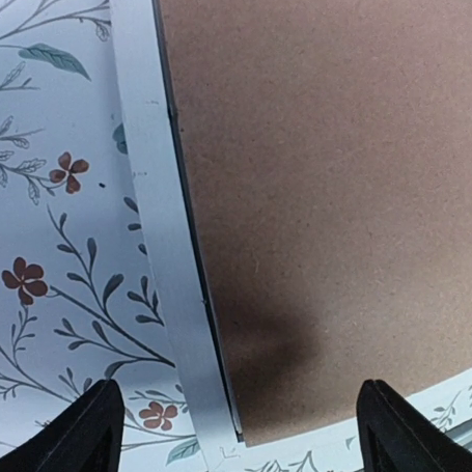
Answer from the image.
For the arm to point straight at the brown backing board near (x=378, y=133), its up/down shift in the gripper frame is 7 cm up.
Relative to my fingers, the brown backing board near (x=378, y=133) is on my right.
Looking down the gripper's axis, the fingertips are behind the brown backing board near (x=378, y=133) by 6 cm.
